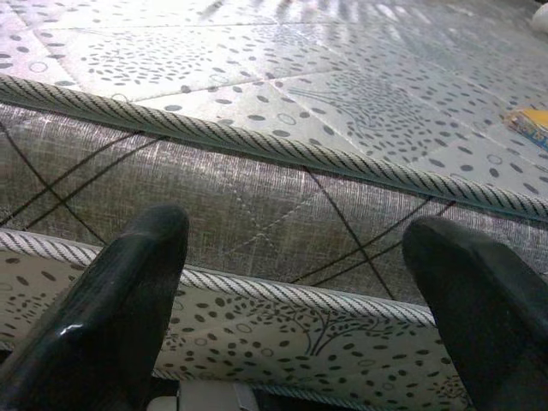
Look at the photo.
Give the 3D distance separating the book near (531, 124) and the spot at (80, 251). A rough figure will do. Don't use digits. three hundred eight millimetres
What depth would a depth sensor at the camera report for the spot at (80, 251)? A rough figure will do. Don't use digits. one hundred seventy-three millimetres
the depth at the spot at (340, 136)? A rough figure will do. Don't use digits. one hundred ninety-one millimetres
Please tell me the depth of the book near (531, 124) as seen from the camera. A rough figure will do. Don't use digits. two hundred fifty-five millimetres
